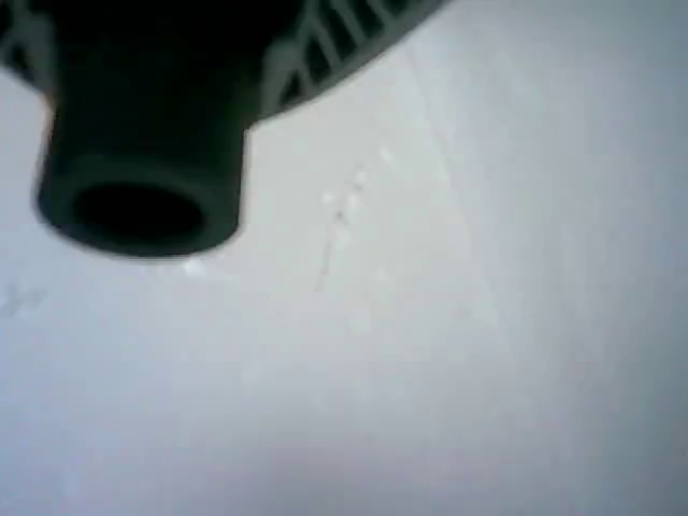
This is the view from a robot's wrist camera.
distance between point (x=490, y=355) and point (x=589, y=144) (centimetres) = 10.1
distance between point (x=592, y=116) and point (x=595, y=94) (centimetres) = 0.8
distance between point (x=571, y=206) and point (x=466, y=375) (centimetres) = 9.1
